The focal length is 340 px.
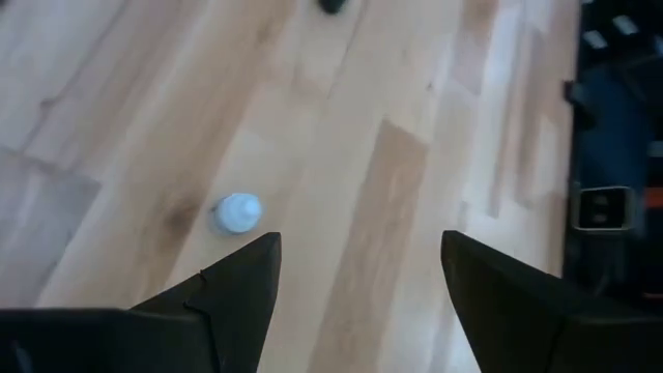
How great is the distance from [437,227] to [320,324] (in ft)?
0.38

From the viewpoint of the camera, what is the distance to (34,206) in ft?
0.47

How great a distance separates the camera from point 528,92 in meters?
0.35

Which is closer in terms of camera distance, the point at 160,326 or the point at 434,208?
the point at 160,326

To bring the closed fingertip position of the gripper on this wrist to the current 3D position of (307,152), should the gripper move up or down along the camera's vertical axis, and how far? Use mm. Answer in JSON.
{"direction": "up", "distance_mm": 43}

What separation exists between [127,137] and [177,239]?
5.7 centimetres

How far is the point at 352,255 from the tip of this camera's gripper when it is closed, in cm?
11.1

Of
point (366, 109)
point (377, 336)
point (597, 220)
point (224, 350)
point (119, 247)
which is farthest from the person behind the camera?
point (597, 220)

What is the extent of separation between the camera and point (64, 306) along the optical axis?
0.14m

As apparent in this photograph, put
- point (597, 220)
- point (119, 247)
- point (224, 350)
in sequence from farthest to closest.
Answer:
point (597, 220) → point (119, 247) → point (224, 350)

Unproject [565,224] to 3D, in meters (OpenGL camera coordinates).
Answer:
(0.236, -0.035, -0.340)

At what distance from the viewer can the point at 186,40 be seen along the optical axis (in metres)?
0.19

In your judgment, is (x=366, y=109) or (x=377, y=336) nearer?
(x=377, y=336)

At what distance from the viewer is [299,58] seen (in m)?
0.22

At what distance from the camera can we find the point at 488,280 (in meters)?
0.08

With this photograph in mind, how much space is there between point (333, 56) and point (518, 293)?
0.669ft

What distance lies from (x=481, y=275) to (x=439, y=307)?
182mm

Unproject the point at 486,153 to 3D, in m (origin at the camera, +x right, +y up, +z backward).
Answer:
(0.136, 0.032, -0.297)

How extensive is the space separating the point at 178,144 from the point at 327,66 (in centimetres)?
11.2

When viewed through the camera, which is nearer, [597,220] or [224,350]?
[224,350]

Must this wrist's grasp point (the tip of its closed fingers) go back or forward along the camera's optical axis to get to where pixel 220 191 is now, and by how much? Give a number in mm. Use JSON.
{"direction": "forward", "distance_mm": 74}

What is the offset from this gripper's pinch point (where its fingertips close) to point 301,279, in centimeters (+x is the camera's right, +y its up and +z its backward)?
(-2.9, -3.4, -9.0)

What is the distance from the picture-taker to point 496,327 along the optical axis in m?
0.08

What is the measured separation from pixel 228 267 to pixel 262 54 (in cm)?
16.5

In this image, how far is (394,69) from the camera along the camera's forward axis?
25.9 cm

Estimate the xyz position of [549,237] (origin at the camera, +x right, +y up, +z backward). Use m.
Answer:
(0.210, -0.046, -0.324)

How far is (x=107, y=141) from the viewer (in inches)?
6.35
